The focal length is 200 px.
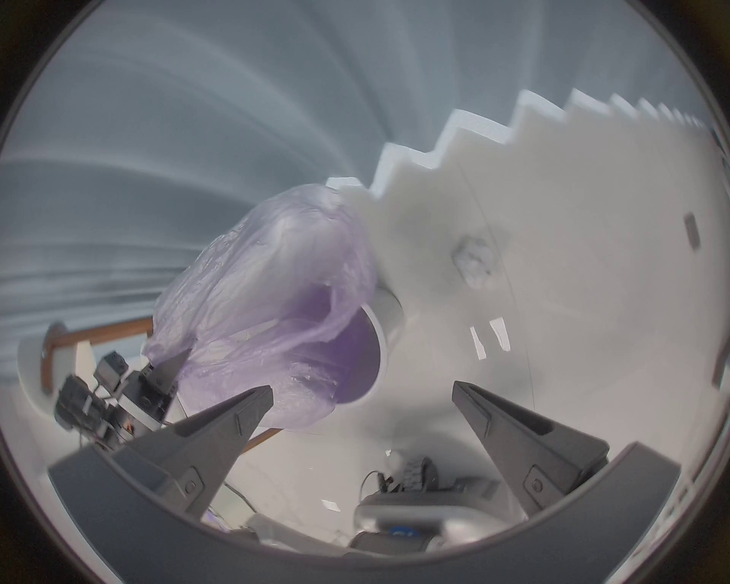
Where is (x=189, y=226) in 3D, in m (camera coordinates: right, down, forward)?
(-0.382, -0.143, 0.330)

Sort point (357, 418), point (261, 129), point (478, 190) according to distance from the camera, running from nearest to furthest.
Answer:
1. point (261, 129)
2. point (478, 190)
3. point (357, 418)

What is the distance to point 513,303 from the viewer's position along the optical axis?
0.366 metres

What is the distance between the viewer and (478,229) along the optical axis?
1.275 feet

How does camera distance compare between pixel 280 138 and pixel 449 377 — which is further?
pixel 449 377

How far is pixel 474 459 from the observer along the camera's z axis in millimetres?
422

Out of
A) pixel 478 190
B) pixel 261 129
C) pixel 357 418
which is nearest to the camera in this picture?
pixel 261 129

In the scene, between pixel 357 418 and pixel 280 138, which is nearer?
pixel 280 138

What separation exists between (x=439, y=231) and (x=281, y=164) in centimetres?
38.6

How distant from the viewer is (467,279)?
1.328 ft

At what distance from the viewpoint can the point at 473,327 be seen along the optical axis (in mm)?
412

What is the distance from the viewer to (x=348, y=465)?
2.050ft

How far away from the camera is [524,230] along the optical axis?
0.341 metres

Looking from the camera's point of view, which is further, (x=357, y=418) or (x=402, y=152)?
(x=357, y=418)

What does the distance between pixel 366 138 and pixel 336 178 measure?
0.164 meters

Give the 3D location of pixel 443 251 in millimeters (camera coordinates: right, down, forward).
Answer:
(184, -93, 434)

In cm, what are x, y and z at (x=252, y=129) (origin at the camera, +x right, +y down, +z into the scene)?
(-20.1, -29.4, 26.3)

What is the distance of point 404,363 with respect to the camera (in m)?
0.503

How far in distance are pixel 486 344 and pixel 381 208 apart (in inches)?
16.58

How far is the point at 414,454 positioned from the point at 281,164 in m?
0.869

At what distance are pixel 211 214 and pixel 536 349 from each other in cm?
79.8

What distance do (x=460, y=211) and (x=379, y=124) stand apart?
0.869ft

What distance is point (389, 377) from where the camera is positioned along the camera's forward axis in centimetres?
52.9
